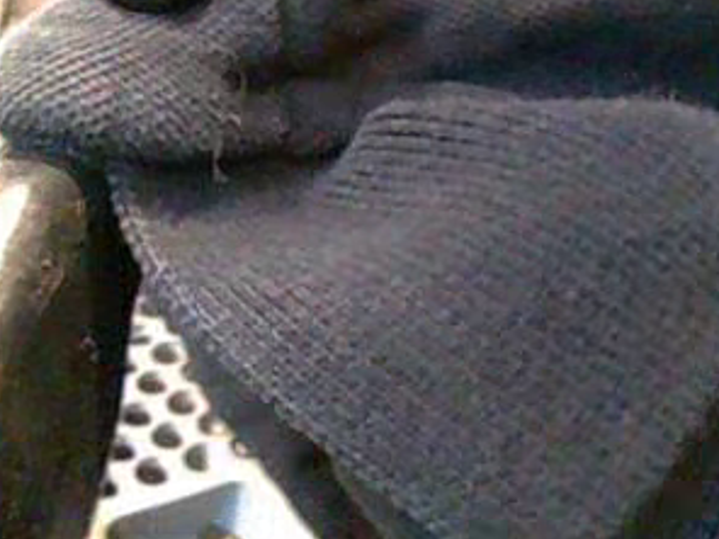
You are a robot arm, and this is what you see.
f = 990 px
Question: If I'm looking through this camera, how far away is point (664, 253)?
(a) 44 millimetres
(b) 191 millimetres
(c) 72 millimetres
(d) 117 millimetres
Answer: (c)

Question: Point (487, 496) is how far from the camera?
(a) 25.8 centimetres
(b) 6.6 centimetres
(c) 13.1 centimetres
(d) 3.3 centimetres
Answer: (b)

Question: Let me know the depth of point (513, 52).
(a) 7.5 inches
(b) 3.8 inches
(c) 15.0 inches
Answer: (b)

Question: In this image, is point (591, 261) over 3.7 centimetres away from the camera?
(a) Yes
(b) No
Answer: (a)

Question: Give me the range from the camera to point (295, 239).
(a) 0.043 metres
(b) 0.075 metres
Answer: (b)

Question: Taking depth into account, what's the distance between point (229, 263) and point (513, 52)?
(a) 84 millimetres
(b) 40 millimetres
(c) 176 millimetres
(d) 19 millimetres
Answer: (b)

